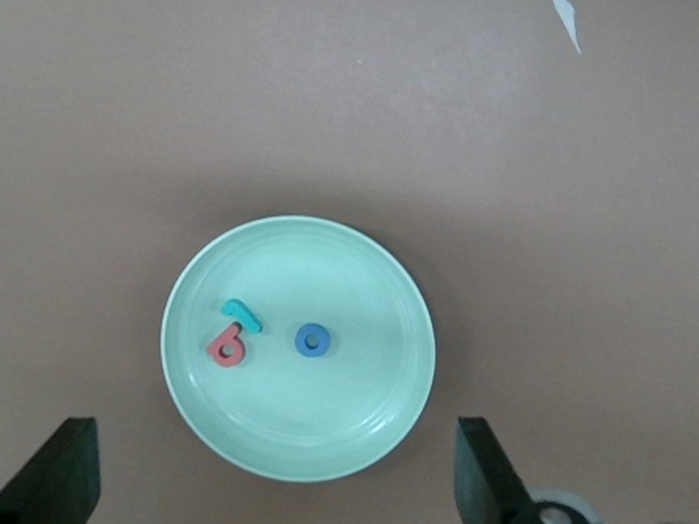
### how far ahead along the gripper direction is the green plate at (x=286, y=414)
Still 28.5 cm.

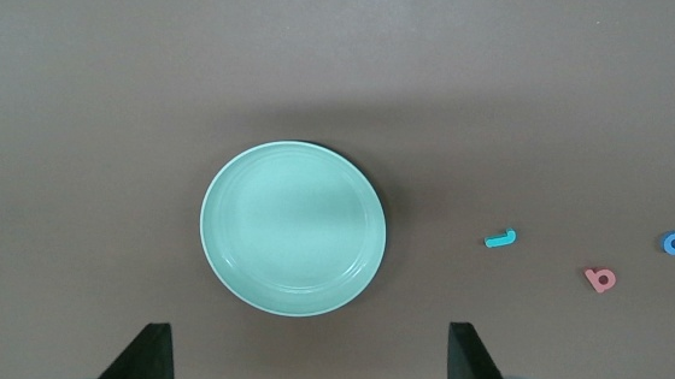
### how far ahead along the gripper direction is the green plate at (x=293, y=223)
Still 34.8 cm.

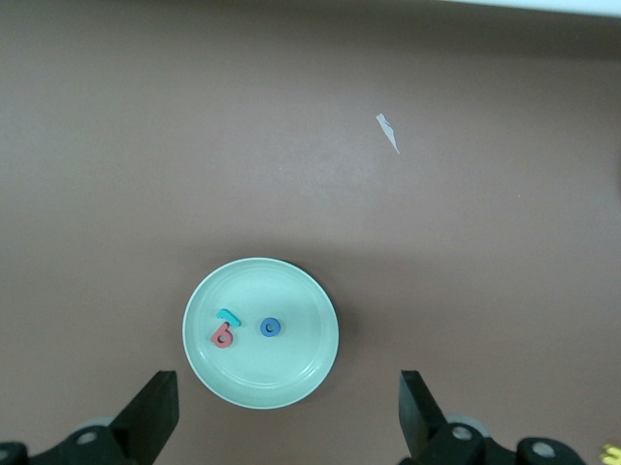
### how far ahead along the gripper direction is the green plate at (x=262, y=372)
Still 32.3 cm.

